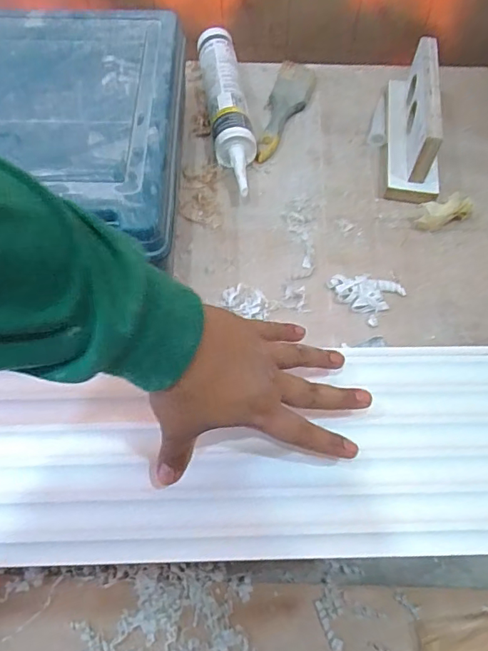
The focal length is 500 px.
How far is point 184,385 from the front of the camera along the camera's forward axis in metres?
0.304

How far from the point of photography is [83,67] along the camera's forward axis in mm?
510

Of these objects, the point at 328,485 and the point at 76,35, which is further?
the point at 76,35

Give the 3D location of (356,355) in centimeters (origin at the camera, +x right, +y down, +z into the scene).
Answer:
(10.0, 2.7, 44.4)

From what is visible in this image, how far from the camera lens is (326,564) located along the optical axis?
865 mm

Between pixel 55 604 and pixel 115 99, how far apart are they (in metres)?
0.780

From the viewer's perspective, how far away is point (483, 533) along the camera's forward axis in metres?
0.379

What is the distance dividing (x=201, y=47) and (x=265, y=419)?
53.2 cm

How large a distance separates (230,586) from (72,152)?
724 mm

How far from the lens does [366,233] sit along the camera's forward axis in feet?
1.821

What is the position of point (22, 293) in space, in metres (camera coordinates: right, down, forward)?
(-0.104, -0.015, 0.233)

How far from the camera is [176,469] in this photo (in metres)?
0.368

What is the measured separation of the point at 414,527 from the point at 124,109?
17.45 inches

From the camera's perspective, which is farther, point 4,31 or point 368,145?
point 368,145

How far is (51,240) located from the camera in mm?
237

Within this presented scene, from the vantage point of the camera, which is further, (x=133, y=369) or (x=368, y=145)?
(x=368, y=145)

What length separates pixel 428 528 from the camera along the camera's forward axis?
38.0 cm

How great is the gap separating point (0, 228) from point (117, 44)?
1.322 ft

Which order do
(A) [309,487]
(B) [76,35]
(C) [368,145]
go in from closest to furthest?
(A) [309,487]
(B) [76,35]
(C) [368,145]

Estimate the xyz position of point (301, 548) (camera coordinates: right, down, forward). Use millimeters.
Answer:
(43, 166, 372)

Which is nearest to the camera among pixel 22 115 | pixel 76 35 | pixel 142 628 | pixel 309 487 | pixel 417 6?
pixel 309 487

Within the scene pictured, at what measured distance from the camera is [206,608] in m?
0.821

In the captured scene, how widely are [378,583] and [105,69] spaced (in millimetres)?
860
